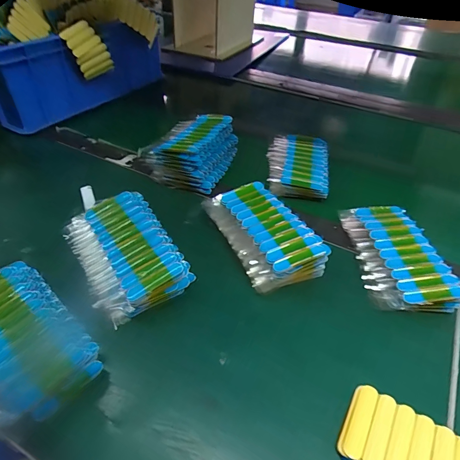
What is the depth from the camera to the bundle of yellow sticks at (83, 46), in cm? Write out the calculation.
Edge pixels: (72, 24), (102, 74)
Real span across the view: about 10.5 cm
Span in the image = sqrt((102 - 72)^2 + (74 - 24)^2) = 58 px
Focal length: about 350 px
Distance from the camera = focal length * real span / span in the image = 350 * 10.5 / 58 = 63.4 cm
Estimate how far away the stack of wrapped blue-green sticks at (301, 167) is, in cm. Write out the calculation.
Edge pixels: (296, 134), (296, 197)
Real span across the view: about 10.2 cm
Span in the image = 197 - 134 = 63 px
Distance from the camera = focal length * real span / span in the image = 350 * 10.2 / 63 = 56.7 cm
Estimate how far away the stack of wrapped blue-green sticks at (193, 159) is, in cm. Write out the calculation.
Edge pixels: (138, 153), (236, 153)
Real span across the view: about 15.8 cm
Span in the image = 236 - 138 = 98 px
Distance from the camera = focal length * real span / span in the image = 350 * 15.8 / 98 = 56.4 cm
